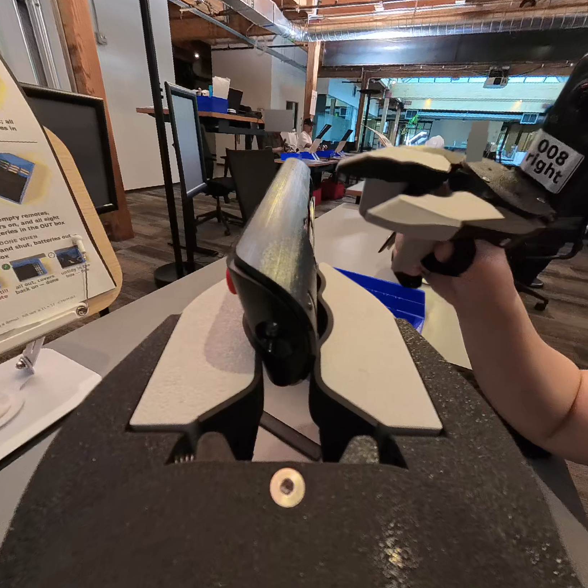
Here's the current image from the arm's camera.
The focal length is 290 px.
The surface at <246, 189> is at a depth of 139 cm.
Seen from the camera, the surface at <168, 371> lies at a depth of 7 cm.
The distance of the surface at <104, 298> from the surface at <458, 397> is about 42 cm.
Of the surface at <458, 397> and the surface at <456, 339>, the camera is closer to the surface at <458, 397>.
For the surface at <82, 206> versus the surface at <265, 499>, the deeper object is the surface at <82, 206>.
